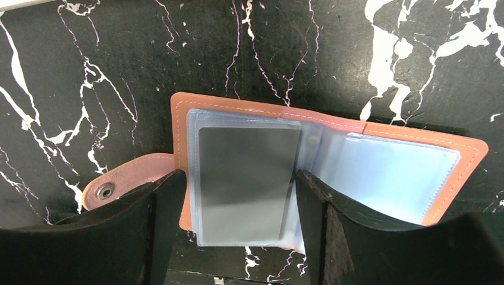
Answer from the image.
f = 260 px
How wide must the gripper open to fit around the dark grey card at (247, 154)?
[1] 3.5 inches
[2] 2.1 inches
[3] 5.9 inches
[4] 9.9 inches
2
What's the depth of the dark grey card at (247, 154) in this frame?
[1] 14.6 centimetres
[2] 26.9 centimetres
1
